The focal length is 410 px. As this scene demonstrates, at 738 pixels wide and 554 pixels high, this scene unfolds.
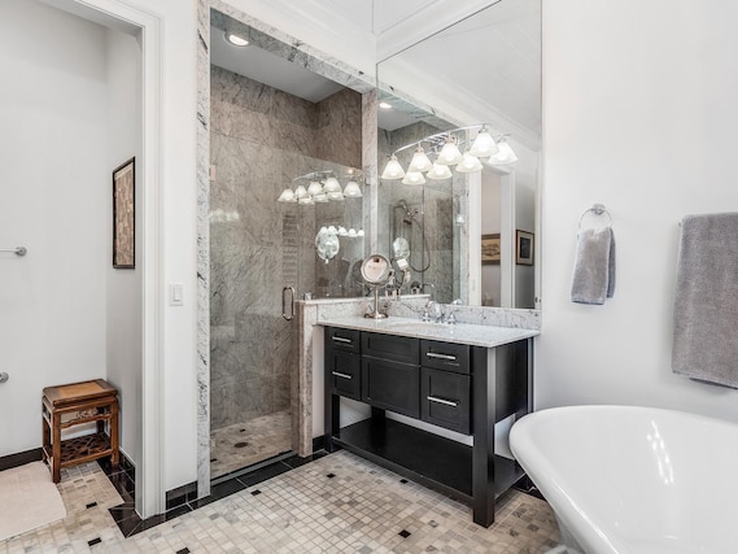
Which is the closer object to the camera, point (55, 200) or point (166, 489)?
point (166, 489)

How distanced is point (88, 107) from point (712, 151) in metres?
3.54

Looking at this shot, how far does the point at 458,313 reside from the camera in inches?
103

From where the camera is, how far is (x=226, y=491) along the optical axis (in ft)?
7.32

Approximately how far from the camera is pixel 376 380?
2.36 m

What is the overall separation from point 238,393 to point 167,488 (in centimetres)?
90

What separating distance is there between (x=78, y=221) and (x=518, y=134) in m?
2.86

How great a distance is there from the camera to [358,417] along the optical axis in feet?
9.60

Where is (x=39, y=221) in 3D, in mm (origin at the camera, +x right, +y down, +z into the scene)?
(-2079, -352, 2599)

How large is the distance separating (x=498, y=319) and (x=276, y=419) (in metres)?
1.76

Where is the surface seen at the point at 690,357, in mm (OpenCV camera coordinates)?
(1346, 337, 1678)

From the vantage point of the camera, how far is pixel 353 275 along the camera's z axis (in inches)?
124

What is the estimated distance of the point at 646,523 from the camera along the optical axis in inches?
58.3

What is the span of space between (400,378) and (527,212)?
46.4 inches

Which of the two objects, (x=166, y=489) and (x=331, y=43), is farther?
(x=331, y=43)

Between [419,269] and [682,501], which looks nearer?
[682,501]

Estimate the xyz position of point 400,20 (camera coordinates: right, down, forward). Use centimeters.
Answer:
(22, -177, 279)

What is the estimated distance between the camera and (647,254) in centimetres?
186

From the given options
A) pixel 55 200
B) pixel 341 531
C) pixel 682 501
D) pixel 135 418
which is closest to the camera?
pixel 682 501

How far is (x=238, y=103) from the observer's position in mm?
3206

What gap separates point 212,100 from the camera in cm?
306

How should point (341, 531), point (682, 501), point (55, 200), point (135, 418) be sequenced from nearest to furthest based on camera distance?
point (682, 501) → point (341, 531) → point (135, 418) → point (55, 200)

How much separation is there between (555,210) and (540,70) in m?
0.77
